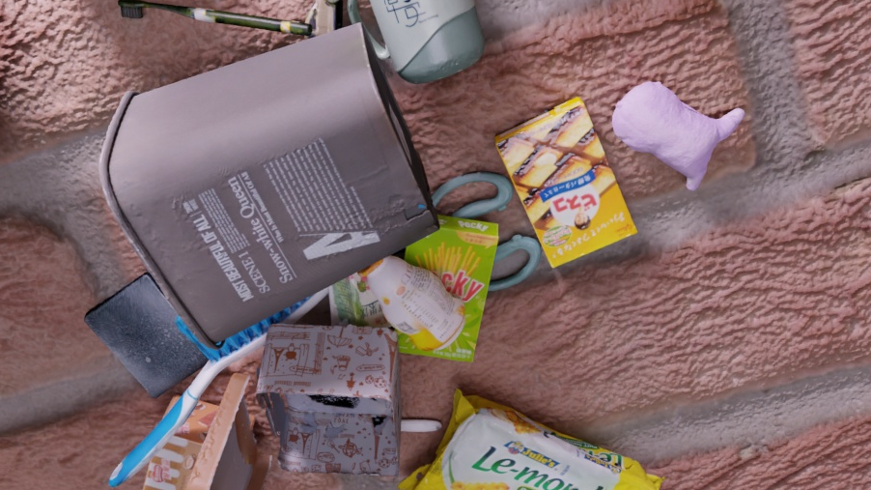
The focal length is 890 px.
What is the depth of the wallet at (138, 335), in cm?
94.0
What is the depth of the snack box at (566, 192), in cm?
83.2
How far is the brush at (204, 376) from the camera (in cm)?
87.7
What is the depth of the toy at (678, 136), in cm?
79.9
